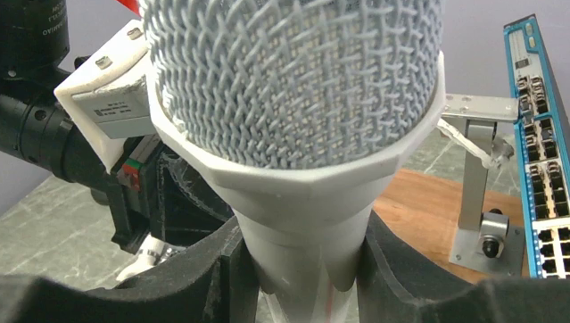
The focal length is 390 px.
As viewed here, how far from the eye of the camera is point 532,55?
45.1 centimetres

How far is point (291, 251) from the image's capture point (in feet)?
0.304

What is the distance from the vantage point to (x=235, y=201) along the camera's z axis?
7.7cm

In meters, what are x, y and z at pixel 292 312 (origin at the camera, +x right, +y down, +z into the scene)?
(0.003, 0.049, 0.126)

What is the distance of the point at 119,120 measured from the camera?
0.169m

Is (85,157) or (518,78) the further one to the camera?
(518,78)

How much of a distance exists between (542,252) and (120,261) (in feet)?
2.088

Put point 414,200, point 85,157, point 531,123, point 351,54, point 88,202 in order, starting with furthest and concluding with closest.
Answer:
point 88,202 → point 414,200 → point 531,123 → point 85,157 → point 351,54

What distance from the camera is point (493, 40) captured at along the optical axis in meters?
0.631

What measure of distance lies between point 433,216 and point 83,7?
0.862 metres

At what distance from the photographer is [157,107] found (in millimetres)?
75

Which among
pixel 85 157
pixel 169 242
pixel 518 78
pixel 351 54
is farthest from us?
pixel 518 78

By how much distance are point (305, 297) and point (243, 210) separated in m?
0.048

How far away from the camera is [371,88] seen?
2.44 inches

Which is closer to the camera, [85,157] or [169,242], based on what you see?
[85,157]

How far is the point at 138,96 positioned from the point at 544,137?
358mm

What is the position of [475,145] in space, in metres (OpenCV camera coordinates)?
(0.217, -0.018, 0.421)

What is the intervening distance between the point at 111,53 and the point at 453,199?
1.991 ft

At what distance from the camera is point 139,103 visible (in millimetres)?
159

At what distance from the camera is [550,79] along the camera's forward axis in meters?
0.397

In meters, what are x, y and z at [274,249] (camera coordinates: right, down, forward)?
(-0.002, 0.021, 0.094)

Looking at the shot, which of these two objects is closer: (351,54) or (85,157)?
(351,54)

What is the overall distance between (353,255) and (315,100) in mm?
57
